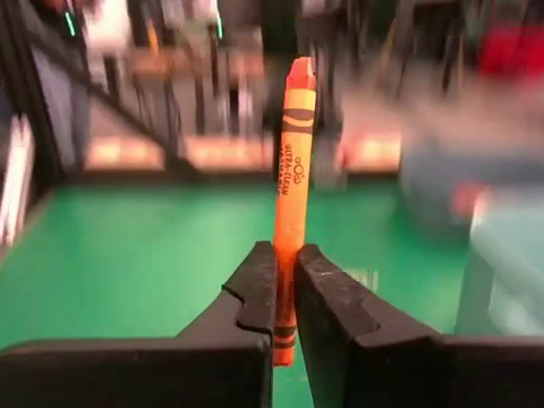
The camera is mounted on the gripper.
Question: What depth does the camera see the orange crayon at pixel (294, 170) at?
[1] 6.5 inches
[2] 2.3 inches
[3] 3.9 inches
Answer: [3]

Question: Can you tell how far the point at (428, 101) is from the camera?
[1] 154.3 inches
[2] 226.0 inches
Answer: [1]

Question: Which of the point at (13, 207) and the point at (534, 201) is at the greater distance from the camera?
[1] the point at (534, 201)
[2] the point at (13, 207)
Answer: [2]

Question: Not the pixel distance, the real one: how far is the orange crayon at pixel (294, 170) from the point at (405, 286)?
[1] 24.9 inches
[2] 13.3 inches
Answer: [2]

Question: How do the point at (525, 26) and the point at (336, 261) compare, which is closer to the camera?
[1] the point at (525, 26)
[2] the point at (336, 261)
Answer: [2]

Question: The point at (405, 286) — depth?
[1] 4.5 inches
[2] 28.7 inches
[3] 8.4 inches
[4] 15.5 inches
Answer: [4]

